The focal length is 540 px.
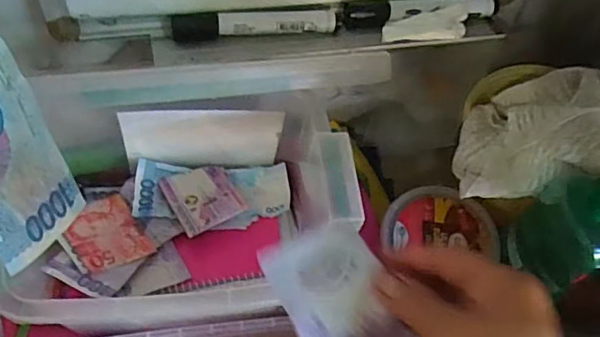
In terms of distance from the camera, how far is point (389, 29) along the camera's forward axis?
45.2 centimetres

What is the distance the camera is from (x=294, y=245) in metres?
0.30

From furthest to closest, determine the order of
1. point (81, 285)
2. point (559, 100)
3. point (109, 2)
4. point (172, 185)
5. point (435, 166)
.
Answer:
point (435, 166), point (172, 185), point (559, 100), point (81, 285), point (109, 2)

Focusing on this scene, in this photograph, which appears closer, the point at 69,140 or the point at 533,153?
the point at 533,153

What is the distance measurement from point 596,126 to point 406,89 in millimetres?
203

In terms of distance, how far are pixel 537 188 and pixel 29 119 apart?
0.40 m

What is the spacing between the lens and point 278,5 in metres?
0.43

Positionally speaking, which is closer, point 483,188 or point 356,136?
point 483,188

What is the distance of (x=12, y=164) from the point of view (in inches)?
10.89

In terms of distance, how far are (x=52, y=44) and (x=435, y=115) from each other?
0.42m

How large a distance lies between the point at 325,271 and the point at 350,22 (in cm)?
24.1

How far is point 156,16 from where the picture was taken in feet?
1.38

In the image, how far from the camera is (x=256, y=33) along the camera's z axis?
44.0cm

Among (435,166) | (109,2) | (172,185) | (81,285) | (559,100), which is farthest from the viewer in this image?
(435,166)

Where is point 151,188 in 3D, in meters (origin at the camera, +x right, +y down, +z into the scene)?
(-0.149, 0.020, 0.536)

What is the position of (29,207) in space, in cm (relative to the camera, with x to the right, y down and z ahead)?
(-13.9, 2.0, 27.1)

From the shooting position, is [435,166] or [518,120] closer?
[518,120]

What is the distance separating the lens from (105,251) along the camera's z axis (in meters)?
0.48

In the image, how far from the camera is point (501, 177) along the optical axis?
49.6 cm

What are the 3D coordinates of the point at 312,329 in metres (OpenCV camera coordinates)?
(0.006, 0.086, 0.290)

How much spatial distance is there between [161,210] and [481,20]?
1.120 ft

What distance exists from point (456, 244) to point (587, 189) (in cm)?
16.9

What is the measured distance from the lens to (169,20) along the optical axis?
1.396ft
